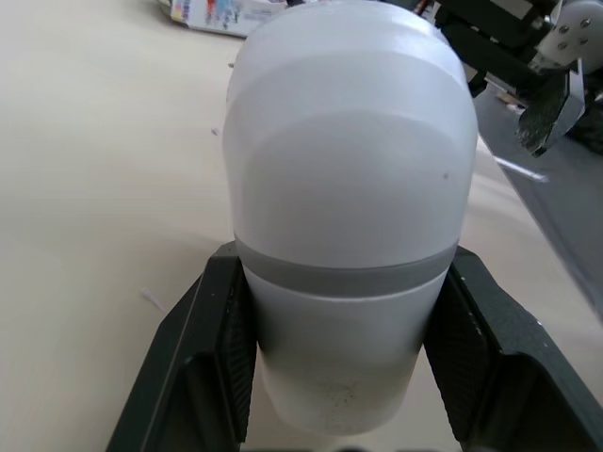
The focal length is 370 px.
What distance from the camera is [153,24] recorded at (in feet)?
1.075

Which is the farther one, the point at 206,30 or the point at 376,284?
the point at 206,30

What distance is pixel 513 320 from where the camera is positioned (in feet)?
0.201

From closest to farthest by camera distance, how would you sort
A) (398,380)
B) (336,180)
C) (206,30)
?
(336,180) → (398,380) → (206,30)

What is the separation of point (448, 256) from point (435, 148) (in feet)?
0.067

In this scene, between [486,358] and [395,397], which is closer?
[486,358]

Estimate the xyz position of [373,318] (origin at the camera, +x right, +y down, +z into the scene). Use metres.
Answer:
(0.012, 0.016, 0.064)

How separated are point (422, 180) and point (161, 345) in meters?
0.050

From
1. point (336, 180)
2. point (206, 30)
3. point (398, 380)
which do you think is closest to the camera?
point (336, 180)

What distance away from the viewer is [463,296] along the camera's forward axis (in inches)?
2.66

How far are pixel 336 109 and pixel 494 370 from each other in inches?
1.90

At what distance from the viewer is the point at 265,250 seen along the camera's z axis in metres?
0.063

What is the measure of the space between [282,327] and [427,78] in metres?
0.050

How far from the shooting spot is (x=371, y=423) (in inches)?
3.42

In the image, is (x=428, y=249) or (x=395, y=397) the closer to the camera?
(x=428, y=249)

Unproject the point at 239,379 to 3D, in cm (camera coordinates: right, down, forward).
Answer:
(-1.2, 2.8, 6.7)

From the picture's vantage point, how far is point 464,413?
66 millimetres

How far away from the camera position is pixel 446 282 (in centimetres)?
7.2

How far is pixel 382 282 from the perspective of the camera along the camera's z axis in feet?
0.199

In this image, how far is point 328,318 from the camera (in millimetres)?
64

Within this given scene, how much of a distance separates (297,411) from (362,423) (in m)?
0.015

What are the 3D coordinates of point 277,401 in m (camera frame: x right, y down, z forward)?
(-0.006, 0.043, 0.090)
